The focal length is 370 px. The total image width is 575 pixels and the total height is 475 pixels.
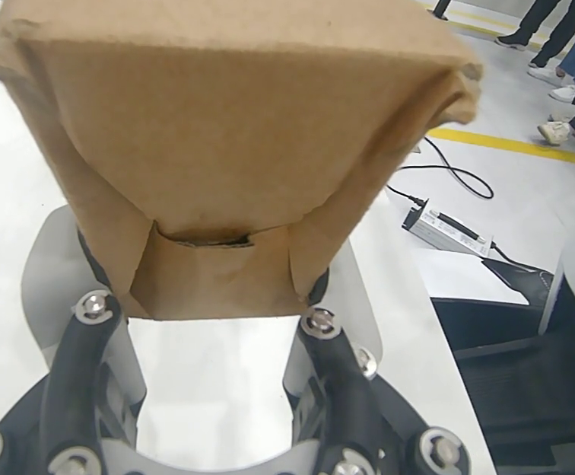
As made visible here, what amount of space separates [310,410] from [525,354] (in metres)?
0.762

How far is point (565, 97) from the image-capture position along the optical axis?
8.863 feet

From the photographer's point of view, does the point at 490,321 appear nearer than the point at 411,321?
No

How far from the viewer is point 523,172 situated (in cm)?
189.0

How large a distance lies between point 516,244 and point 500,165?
1.670 ft

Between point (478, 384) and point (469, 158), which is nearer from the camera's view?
point (478, 384)

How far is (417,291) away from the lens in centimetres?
38.7

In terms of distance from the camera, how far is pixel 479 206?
5.264 ft

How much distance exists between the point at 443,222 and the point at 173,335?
124.5cm

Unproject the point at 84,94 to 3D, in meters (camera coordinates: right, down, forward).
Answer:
(-0.027, -0.019, 0.044)

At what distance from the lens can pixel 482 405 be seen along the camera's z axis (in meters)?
0.670

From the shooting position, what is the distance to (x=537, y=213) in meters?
1.706

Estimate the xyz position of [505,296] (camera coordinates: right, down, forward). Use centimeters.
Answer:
(41.5, 11.3, 77.5)

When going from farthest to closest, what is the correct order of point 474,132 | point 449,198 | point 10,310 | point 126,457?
point 474,132 → point 449,198 → point 10,310 → point 126,457

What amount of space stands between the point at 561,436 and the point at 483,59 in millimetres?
2781

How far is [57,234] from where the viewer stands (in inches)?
3.29

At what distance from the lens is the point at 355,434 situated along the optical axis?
0.070 meters

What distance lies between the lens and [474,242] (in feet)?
4.367

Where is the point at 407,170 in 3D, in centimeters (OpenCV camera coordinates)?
(49.1, -28.0, 161.9)

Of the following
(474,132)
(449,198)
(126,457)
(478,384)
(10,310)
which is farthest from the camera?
(474,132)

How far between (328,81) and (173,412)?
0.794 feet

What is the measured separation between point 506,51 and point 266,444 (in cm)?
360.7

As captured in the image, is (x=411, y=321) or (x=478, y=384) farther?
(x=478, y=384)
